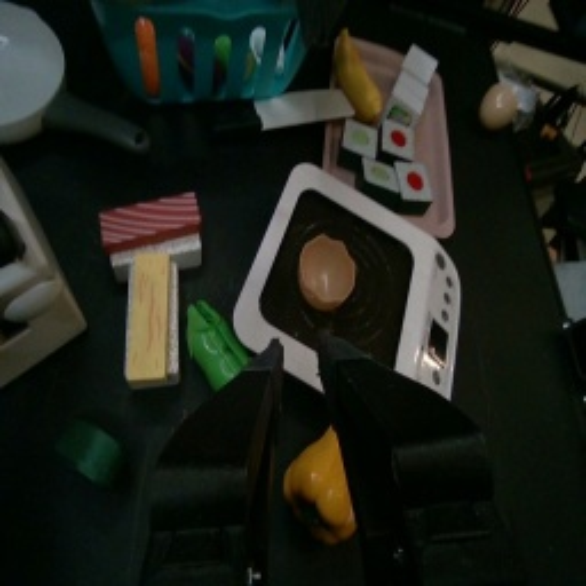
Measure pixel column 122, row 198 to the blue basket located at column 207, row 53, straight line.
About 123 mm.
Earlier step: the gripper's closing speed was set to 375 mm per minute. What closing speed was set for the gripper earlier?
375 mm per minute
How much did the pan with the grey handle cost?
I can't tell the pan's price from the photo.
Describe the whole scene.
A dark tabletop holds play kitchen items around a white-framed toy stove, with dark gripper fingers reaching in from the bottom. A teal basket and a pink tray of sushi-like pieces are at the top, and a pan is at the upper left. Striped and yellow-topped blocks, a green item and a yellow pepper are spread around the stove.
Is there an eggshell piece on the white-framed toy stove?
Yes, a brown eggshell piece is sitting on its black top.
